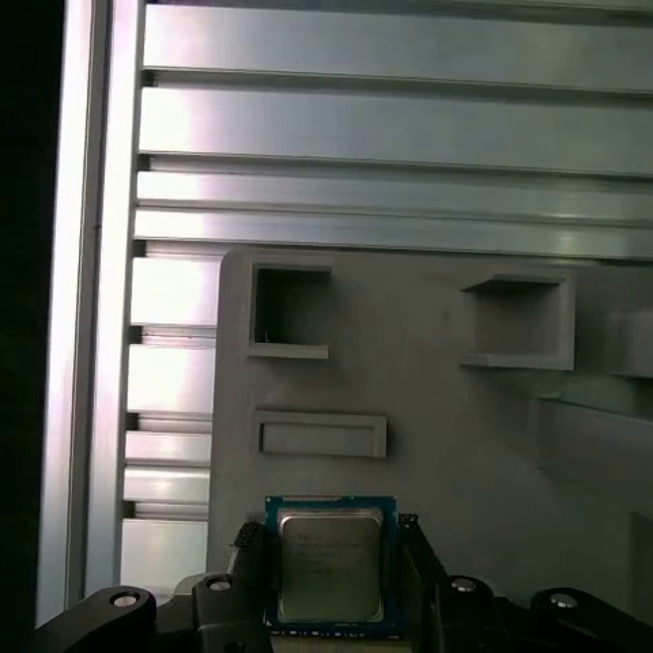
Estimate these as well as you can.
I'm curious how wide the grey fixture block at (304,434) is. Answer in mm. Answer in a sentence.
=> The width across the grey fixture block at (304,434) works out to 18 millimetres.
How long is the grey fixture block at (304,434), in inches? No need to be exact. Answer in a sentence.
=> In real life, the grey fixture block at (304,434) is about 2 inches long.
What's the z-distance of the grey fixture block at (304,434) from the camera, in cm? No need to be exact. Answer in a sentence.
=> The camera sees the grey fixture block at (304,434) at a depth of 23 centimetres.
